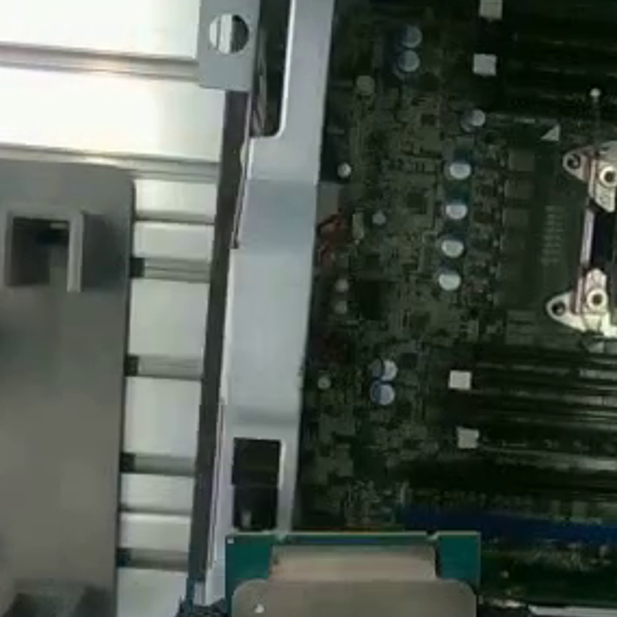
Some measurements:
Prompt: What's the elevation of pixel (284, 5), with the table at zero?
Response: 0.149 metres

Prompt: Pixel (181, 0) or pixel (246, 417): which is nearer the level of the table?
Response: pixel (181, 0)

